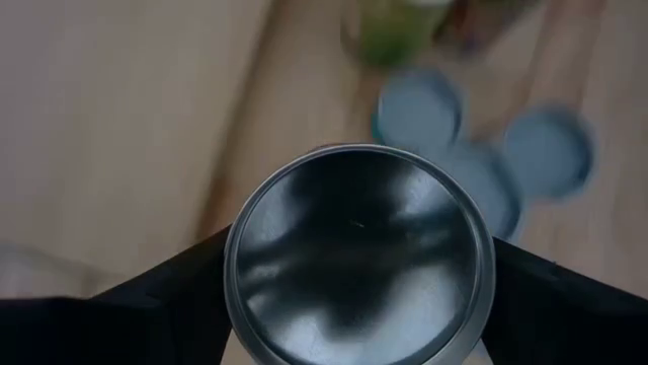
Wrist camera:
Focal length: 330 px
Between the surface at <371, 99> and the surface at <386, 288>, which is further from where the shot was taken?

the surface at <371, 99>

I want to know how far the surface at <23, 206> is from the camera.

roughly 0.204 m

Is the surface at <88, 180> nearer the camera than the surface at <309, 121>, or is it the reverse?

the surface at <88, 180>

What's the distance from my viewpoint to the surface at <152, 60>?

roughly 0.217 m

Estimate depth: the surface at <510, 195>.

roughly 0.188 m

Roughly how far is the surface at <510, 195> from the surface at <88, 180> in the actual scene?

roughly 0.260 m

